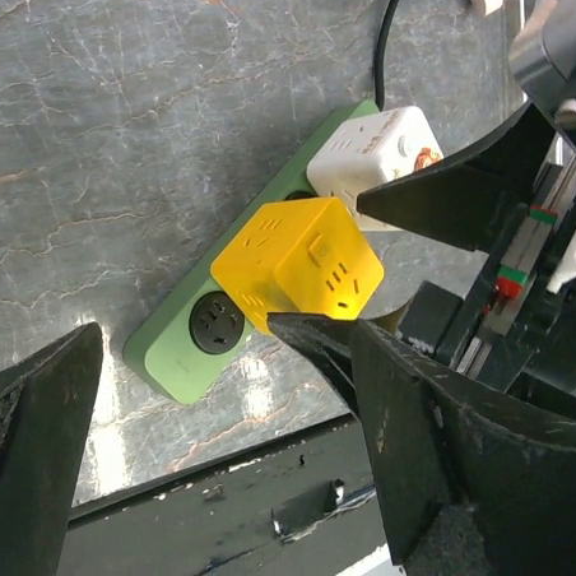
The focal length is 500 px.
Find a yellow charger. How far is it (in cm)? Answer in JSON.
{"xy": [302, 258], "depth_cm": 24.4}
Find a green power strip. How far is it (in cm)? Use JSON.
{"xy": [161, 352], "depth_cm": 27.2}
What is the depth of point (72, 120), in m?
0.27
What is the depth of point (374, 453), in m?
0.12
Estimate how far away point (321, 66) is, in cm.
36.9
